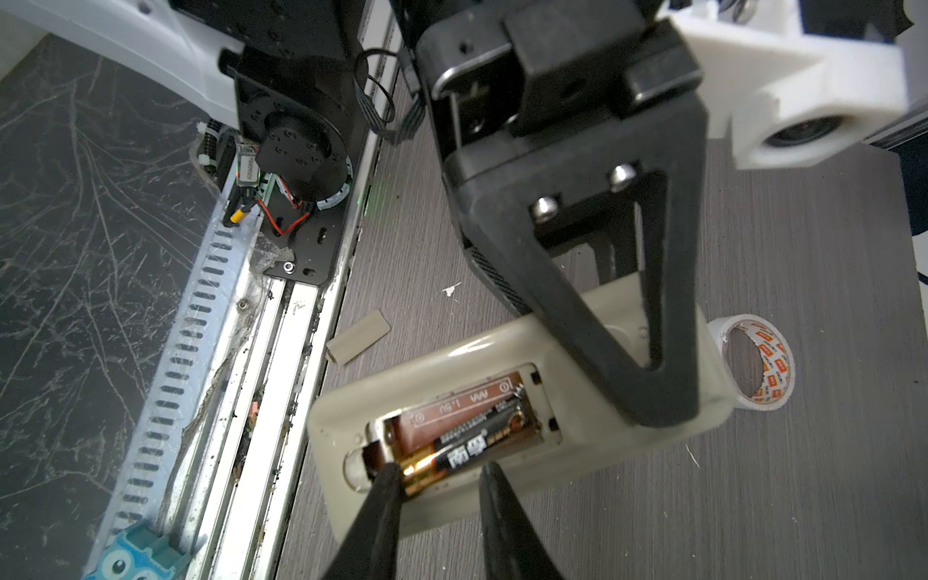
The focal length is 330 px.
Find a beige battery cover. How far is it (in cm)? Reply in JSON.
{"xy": [356, 343], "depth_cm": 30.4}
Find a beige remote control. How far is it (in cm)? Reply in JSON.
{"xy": [452, 362], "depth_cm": 10.4}
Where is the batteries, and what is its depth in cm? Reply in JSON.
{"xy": [473, 441], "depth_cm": 9.9}
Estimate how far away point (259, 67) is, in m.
0.18
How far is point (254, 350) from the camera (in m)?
0.29
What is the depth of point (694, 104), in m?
0.08
